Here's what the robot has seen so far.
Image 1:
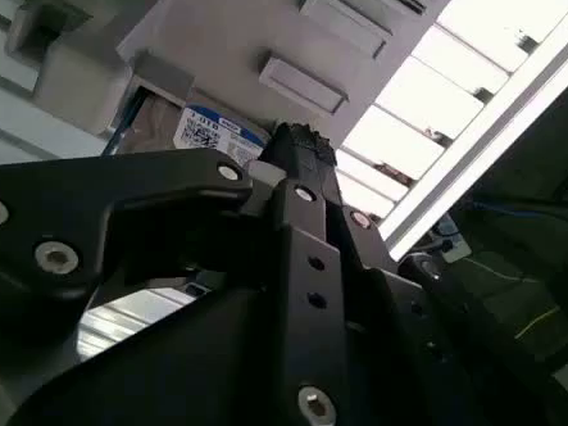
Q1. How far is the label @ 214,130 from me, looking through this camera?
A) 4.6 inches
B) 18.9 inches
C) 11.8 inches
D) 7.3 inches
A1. C) 11.8 inches

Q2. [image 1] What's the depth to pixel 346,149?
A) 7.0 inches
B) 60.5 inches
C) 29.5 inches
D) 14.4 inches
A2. D) 14.4 inches

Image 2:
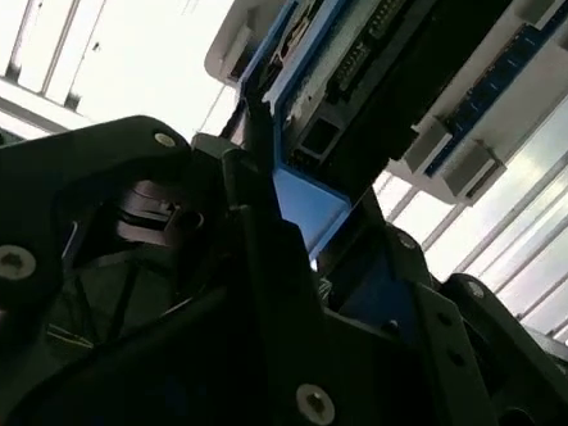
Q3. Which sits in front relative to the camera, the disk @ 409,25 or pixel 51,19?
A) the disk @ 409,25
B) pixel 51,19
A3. A) the disk @ 409,25

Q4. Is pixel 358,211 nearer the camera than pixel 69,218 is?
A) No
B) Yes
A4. A) No

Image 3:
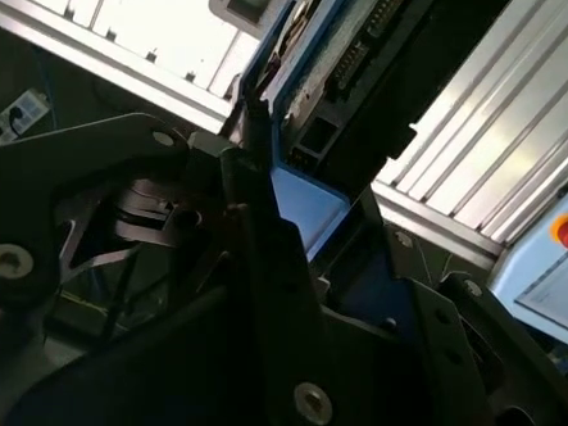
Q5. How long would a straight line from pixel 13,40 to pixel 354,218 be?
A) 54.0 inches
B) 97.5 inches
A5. A) 54.0 inches

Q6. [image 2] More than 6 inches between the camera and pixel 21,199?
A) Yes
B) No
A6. B) No

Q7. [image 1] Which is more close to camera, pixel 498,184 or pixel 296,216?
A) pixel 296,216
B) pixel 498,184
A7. A) pixel 296,216

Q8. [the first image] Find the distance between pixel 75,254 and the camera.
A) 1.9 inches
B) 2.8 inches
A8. B) 2.8 inches

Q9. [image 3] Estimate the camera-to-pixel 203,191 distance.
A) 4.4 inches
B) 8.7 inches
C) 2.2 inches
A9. A) 4.4 inches

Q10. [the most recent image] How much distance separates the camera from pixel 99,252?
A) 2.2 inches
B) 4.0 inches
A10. B) 4.0 inches

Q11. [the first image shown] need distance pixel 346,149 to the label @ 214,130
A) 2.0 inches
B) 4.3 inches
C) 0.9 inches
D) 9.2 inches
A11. B) 4.3 inches

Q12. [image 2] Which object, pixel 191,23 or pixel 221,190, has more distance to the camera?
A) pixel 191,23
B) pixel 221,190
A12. A) pixel 191,23

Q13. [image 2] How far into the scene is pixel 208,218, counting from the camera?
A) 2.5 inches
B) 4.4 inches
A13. B) 4.4 inches

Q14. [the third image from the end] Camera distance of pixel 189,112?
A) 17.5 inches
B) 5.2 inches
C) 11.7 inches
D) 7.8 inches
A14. C) 11.7 inches

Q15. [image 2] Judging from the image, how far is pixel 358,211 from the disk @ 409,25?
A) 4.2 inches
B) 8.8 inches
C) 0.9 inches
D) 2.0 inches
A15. D) 2.0 inches

